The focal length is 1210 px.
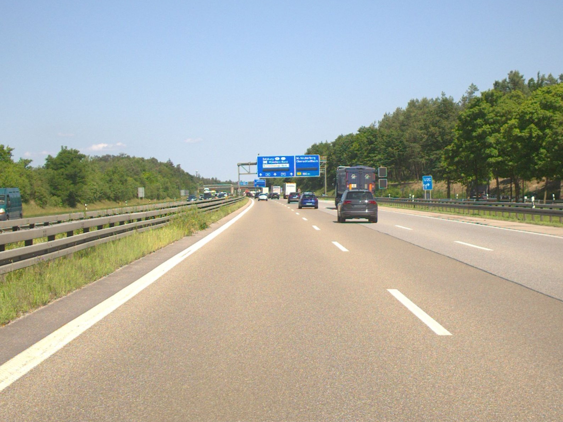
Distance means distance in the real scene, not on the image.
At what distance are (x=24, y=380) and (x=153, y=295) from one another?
7.56m

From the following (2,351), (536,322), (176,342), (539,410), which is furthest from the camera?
(536,322)

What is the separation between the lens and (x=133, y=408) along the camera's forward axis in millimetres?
8377

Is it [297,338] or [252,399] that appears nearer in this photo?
[252,399]

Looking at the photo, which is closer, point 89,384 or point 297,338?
point 89,384

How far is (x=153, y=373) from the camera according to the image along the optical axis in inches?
391

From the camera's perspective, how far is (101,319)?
1404 centimetres

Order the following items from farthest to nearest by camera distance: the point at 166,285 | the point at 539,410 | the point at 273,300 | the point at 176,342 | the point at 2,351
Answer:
1. the point at 166,285
2. the point at 273,300
3. the point at 176,342
4. the point at 2,351
5. the point at 539,410

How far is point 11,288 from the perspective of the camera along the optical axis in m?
15.2

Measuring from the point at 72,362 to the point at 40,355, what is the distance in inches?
21.0

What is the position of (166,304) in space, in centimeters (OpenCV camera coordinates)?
(-151, 121, 1591)

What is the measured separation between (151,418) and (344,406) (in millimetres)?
1427

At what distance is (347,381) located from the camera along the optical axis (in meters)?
9.57

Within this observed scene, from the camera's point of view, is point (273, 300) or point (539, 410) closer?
point (539, 410)

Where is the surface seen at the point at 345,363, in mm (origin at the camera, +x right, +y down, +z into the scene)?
(562, 1335, 10712)

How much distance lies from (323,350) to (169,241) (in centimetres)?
2040

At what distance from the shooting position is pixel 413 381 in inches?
377

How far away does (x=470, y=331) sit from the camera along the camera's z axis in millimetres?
12958

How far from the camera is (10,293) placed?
46.0 feet

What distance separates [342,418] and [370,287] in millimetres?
10587

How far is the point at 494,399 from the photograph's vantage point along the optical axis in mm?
8864

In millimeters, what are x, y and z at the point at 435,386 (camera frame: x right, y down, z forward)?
(1183, 1341, 9334)

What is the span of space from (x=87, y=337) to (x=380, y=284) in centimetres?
753
